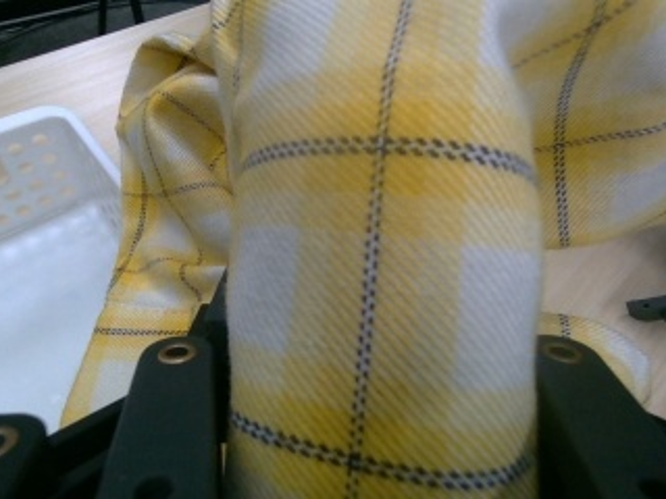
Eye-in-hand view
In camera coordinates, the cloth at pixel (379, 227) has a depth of 60mm.
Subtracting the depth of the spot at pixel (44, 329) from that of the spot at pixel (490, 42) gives -192mm.
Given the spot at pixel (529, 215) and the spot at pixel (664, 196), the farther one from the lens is the spot at pixel (664, 196).
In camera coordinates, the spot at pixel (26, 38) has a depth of 1433mm.
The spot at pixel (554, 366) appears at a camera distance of 75mm.
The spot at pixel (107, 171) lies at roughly 249mm from the camera.
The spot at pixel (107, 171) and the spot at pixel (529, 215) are 246mm apart.
